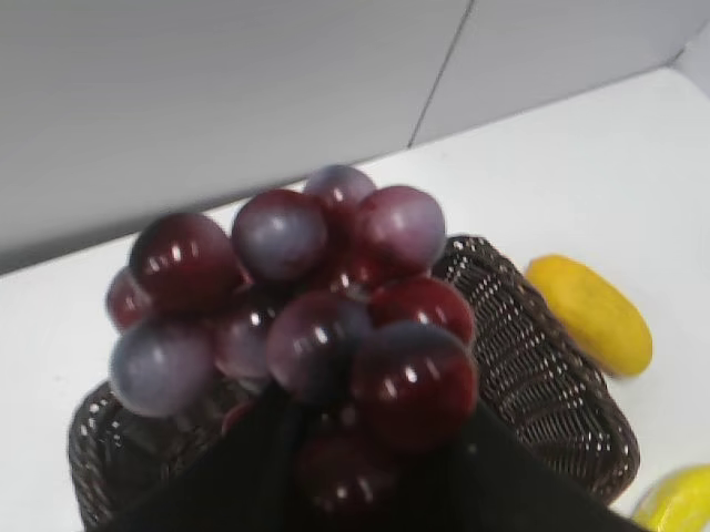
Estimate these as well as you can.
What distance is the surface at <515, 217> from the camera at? 61.2 cm
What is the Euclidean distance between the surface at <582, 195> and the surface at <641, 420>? 25.8 cm
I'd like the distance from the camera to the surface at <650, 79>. 77.9 cm
